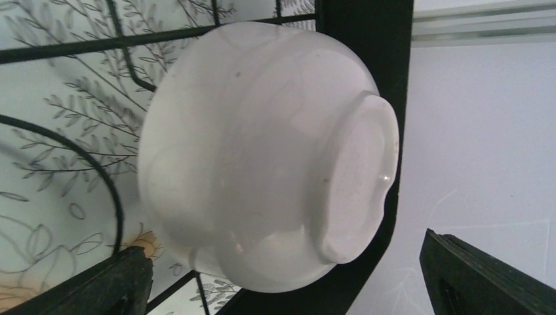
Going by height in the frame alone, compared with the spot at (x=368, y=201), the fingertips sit lower.
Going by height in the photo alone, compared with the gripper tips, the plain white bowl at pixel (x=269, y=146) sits higher.
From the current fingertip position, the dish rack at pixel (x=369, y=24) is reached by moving 0.04 meters to the right, 0.07 meters up and 0.09 meters forward.
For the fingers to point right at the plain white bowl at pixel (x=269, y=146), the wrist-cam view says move up.
